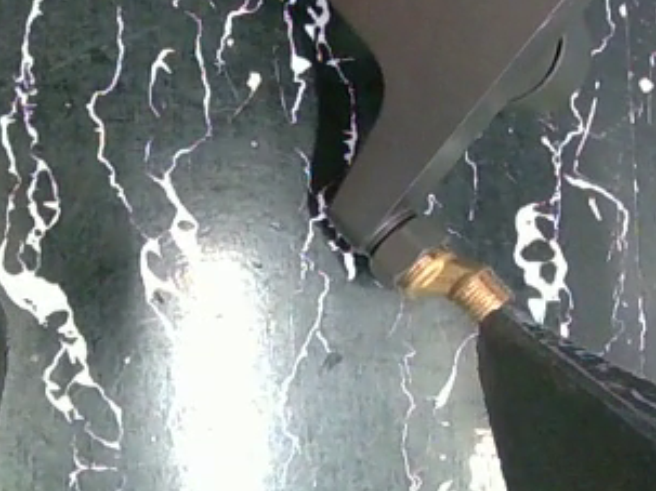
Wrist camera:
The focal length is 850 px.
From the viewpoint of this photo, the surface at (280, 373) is 34.8 cm away.
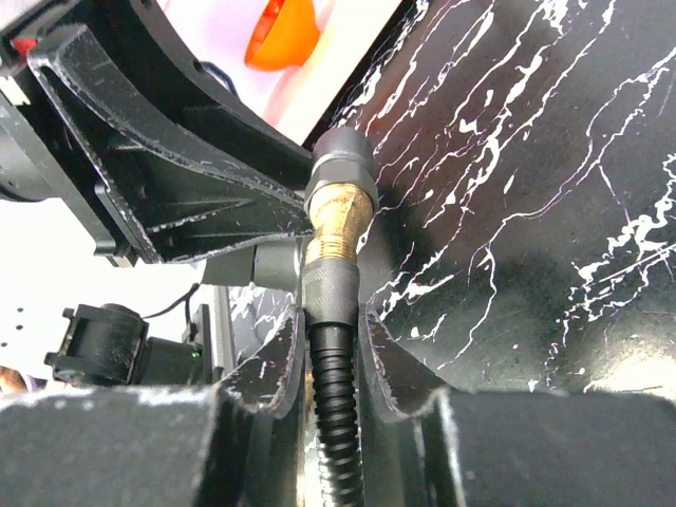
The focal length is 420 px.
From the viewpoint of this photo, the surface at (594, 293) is 16.4 cm away.
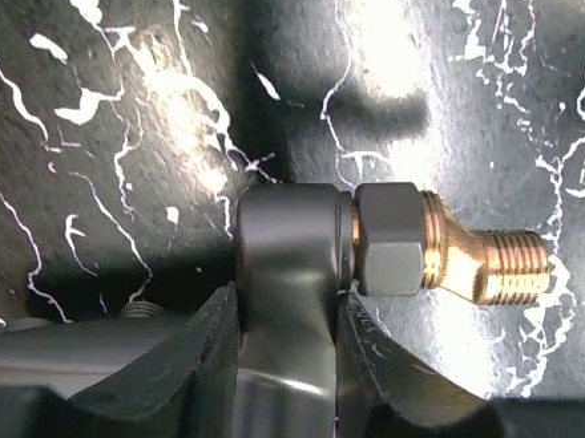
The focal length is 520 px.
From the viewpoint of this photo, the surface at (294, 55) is 16.6 cm away.
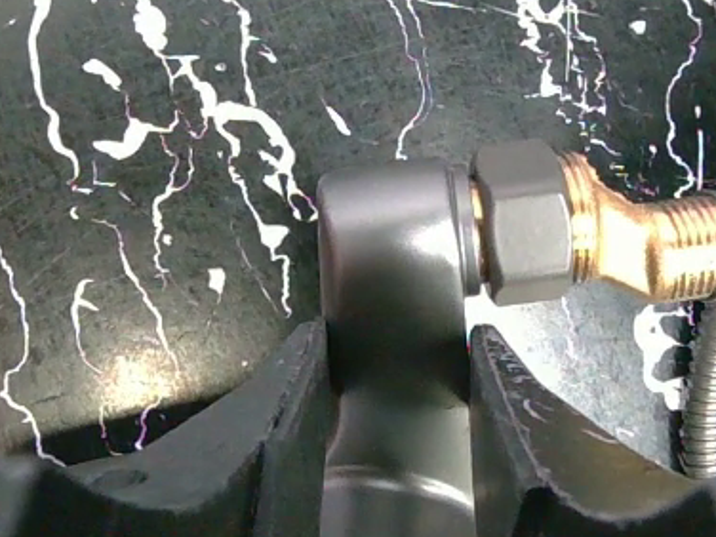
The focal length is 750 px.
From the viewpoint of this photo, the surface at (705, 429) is 22.6 cm away.
